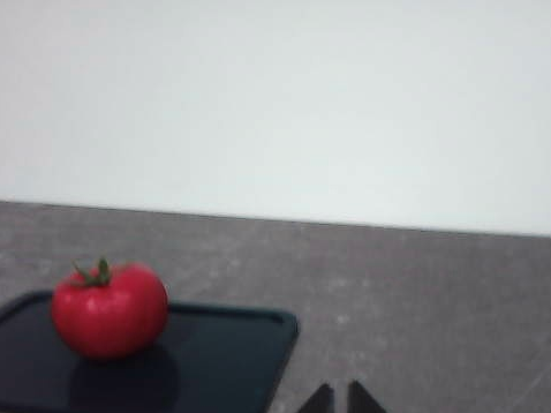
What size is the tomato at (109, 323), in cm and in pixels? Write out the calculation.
Real size ≈ 7.3 cm
Edges: (109, 264), (109, 358)
Size in the image = 358 - 264 = 94 px
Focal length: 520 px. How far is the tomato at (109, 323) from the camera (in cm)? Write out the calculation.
Distance = focal length × real size / size in the image = 520 × 7.3 / 94 = 40.4 cm
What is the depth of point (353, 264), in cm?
60.0
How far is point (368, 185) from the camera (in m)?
0.71
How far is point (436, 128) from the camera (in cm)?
66.5
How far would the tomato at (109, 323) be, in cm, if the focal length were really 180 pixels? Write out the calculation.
Distance = focal length × real size / size in the image = 180 × 7.3 / 94 = 14.0 cm
